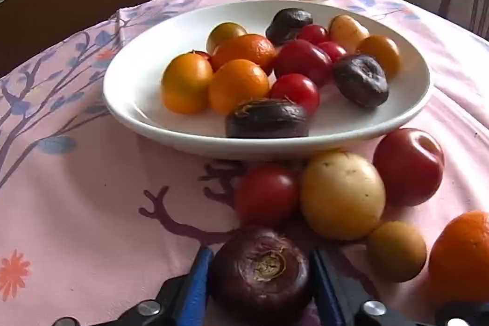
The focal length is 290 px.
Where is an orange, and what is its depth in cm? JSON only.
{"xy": [239, 81], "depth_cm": 15.7}
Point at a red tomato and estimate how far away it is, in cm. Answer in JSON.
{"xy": [265, 197], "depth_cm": 12.4}
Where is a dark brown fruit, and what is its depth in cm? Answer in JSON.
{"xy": [258, 275], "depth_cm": 10.3}
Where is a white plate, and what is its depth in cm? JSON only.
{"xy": [133, 75], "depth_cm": 20.3}
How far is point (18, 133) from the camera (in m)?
0.20
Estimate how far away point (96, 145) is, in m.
0.18
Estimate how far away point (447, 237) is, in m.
0.10
